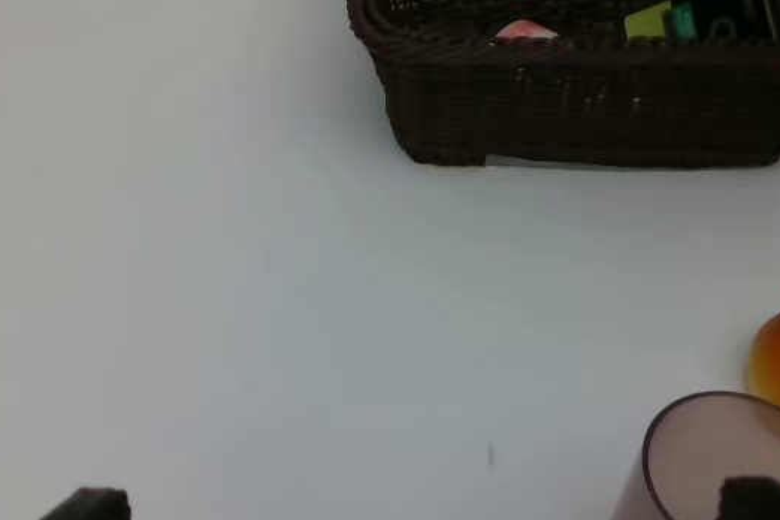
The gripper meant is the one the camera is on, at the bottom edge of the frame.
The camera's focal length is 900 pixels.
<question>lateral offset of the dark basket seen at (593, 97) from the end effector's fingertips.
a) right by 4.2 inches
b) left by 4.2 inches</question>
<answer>a) right by 4.2 inches</answer>
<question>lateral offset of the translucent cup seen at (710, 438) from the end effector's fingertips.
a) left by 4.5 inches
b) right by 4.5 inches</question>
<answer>b) right by 4.5 inches</answer>
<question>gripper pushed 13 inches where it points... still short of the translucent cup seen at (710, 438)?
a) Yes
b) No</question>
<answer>b) No</answer>
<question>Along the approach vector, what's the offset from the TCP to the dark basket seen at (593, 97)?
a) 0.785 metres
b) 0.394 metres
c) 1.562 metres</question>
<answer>b) 0.394 metres</answer>
